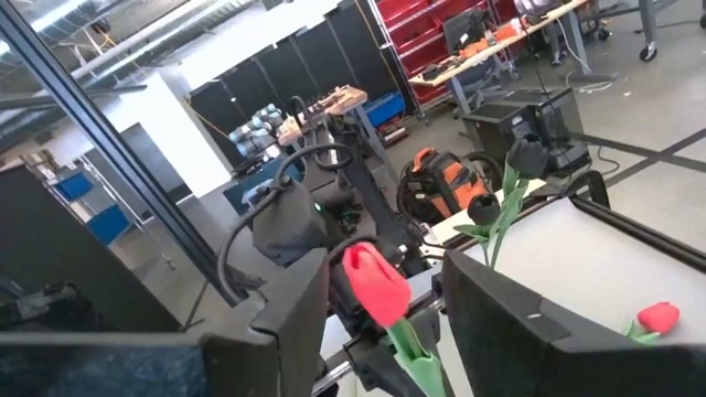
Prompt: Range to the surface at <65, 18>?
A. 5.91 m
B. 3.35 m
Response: B

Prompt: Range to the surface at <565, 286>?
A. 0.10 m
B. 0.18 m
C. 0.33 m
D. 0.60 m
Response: D

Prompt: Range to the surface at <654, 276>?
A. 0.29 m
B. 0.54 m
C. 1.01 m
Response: B

